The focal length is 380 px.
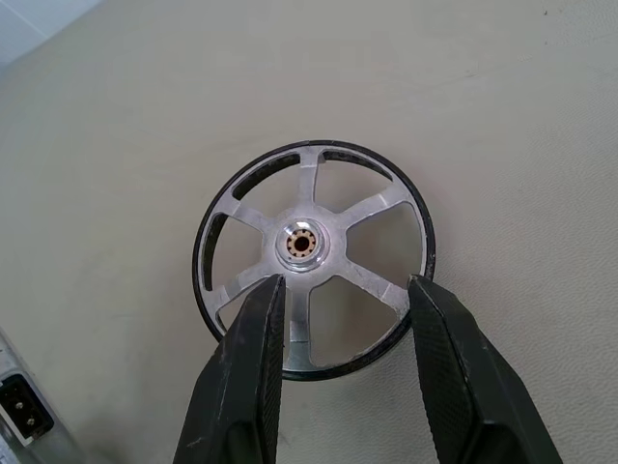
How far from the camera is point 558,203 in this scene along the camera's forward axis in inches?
4.88

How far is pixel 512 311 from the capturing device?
116mm

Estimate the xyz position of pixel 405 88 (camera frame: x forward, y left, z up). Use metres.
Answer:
(0.171, -0.046, 0.063)

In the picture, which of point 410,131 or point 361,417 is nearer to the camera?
point 361,417

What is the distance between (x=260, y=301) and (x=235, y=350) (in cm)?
1.6

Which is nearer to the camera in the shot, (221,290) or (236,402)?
(236,402)

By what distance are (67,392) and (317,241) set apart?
0.531ft

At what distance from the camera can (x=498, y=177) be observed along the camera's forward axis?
136mm

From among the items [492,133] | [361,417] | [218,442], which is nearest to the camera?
[218,442]

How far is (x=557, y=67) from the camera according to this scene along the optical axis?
0.145 metres

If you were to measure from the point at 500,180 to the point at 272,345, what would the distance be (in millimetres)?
104

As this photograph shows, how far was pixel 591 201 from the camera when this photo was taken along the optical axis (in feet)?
0.393

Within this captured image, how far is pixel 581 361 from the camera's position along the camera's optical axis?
104 millimetres

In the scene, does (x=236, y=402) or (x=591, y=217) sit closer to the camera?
(x=236, y=402)

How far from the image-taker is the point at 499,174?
13.6 cm

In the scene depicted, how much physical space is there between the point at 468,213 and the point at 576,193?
33 millimetres

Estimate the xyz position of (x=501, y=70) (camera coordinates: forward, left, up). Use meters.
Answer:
(0.155, -0.082, 0.065)

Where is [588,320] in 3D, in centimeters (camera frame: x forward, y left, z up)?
(10.7, -8.2, -2.6)

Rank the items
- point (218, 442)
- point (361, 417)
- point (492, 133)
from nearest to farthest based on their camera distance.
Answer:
point (218, 442) → point (361, 417) → point (492, 133)

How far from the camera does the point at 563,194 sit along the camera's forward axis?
124mm

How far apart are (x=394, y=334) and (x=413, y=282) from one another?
0.58 inches

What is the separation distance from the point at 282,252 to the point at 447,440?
0.059m

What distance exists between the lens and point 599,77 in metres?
0.135
